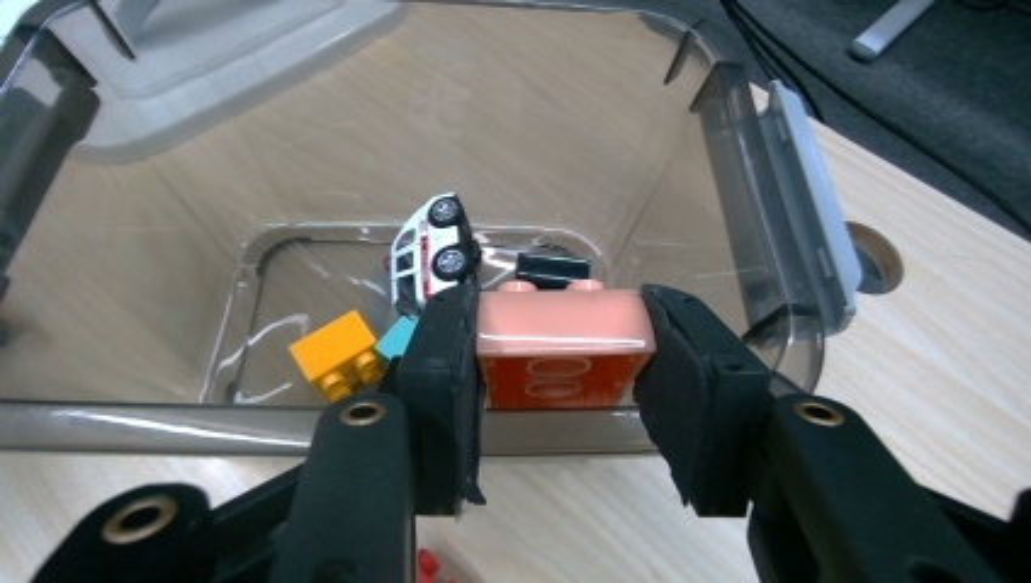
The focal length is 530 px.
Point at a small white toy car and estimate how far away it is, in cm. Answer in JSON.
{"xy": [434, 248], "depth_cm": 23.5}
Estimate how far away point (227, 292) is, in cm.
26.8
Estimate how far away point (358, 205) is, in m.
0.283
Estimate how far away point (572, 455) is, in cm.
9.7
